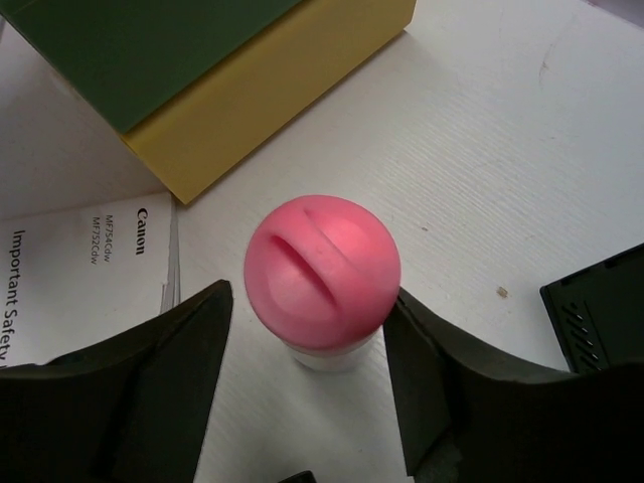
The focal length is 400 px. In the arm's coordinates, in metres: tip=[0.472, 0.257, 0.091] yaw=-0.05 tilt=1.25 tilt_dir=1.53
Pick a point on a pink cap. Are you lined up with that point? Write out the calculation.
Pink cap: pixel (323, 262)
Where the gripper would land, going straight down: (305, 291)
Offset right in the image ≈ 0.009 m
Offset up in the image ≈ -0.008 m, after correcting for the viewing angle (in raw pixels, the point is above the landing spot)
Image right, in the arm's axes = (cos(yaw), sin(yaw)) = (cos(-0.05), sin(-0.05)) = (0.999, -0.050)
Image up, in the arm's axes = (-sin(yaw), cos(yaw)) = (0.050, 0.999)
Move = offset right × image right + offset up × image up = 0.009 × (0.999, -0.050) + (-0.008) × (0.050, 0.999) = (0.009, -0.008) m
New position = tip + move = (0.472, 0.257) + (0.009, -0.008) = (0.481, 0.249) m
Distance to move = √(0.009² + (-0.008)²) = 0.012 m
Lined up (within 0.02 m)? 0.012 < 0.02, so yes
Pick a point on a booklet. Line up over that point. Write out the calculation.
Booklet: pixel (88, 274)
Where the gripper would land, going straight down: (305, 291)
Offset right in the image ≈ -0.130 m
Offset up in the image ≈ 0.027 m
Image right, in the arm's axes = (cos(yaw), sin(yaw)) = (cos(-0.05), sin(-0.05)) = (0.999, -0.050)
Image up, in the arm's axes = (-sin(yaw), cos(yaw)) = (0.050, 0.999)
Move = offset right × image right + offset up × image up = -0.130 × (0.999, -0.050) + 0.027 × (0.050, 0.999) = (-0.129, 0.033) m
New position = tip + move = (0.472, 0.257) + (-0.129, 0.033) = (0.343, 0.290) m
Distance to move = √((-0.129)² + 0.033²) = 0.133 m
Already lined up (within 0.02 m)? 0.133 ≥ 0.02, so no
